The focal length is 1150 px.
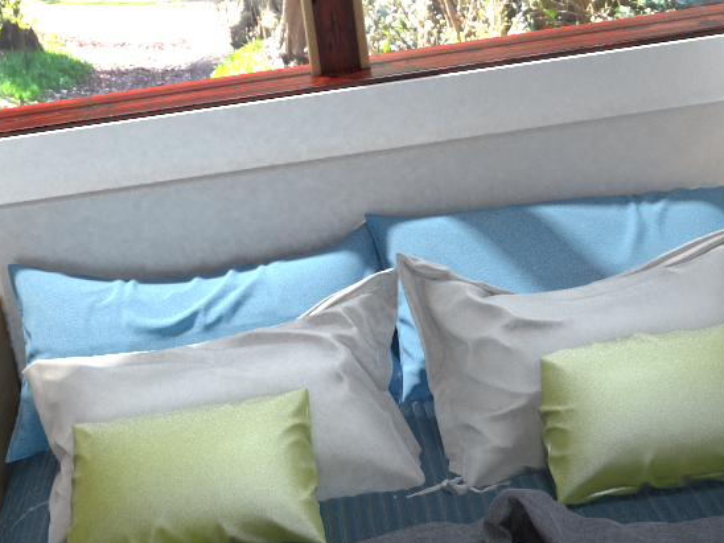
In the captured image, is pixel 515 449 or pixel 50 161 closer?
pixel 515 449

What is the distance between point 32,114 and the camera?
2.80m

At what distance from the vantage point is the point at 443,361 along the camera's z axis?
7.96 feet

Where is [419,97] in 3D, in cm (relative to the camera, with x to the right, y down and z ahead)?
(14, -41, 274)

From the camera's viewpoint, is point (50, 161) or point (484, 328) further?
point (50, 161)

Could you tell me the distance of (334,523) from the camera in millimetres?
2226

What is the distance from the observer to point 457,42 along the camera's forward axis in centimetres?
283

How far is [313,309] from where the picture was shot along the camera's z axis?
2491 mm

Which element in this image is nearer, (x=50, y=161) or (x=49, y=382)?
(x=49, y=382)

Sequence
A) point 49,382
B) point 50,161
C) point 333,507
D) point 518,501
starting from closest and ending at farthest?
point 518,501 → point 333,507 → point 49,382 → point 50,161

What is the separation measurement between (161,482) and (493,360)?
680 millimetres

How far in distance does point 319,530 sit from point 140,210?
0.96m

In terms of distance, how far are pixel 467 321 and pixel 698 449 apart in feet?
1.60

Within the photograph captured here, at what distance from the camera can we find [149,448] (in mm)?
2175

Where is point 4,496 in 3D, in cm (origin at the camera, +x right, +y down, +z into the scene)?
(-81, 51, 268)

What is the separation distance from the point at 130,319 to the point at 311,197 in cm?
53

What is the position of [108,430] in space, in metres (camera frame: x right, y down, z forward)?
(-0.48, 0.30, 2.24)

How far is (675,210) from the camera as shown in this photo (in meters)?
2.71

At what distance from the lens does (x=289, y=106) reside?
8.89ft

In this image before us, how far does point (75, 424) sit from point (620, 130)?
1421mm

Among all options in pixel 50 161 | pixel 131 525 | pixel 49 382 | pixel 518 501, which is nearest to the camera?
pixel 518 501

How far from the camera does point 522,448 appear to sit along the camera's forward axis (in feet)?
7.46

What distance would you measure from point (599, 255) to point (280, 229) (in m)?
0.74
